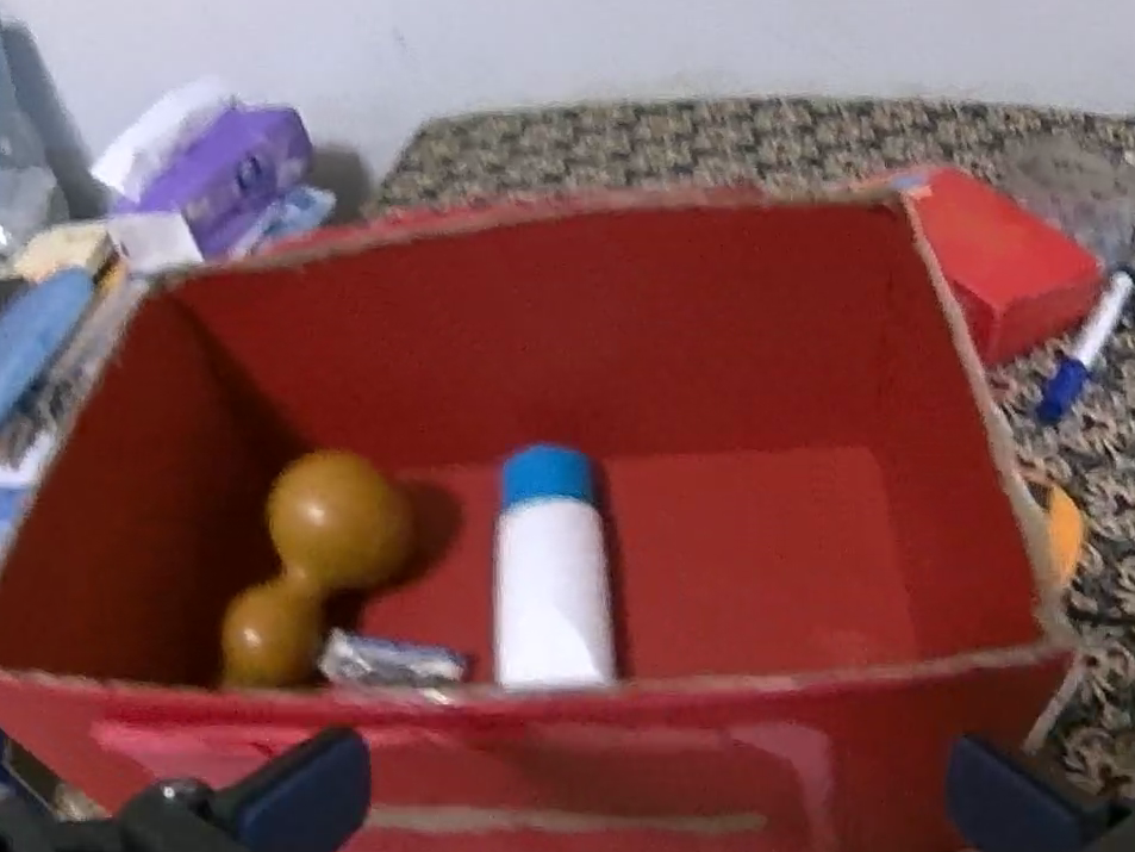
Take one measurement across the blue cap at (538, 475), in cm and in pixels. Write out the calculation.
True span ≈ 3.7 cm
Edges: (502, 478), (591, 472)
Apparent span = sqrt((591 - 502)^2 + (478 - 472)^2) = 89 px
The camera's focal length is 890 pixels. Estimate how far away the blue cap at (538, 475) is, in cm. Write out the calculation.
Distance = focal length * true span / apparent span = 890 * 3.7 / 89 = 37.0 cm
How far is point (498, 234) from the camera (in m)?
0.300
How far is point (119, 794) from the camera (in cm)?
23.8
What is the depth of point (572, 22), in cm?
60.0
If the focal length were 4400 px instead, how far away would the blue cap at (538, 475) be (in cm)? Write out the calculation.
Distance = focal length * true span / apparent span = 4400 * 3.7 / 89 = 182.9 cm
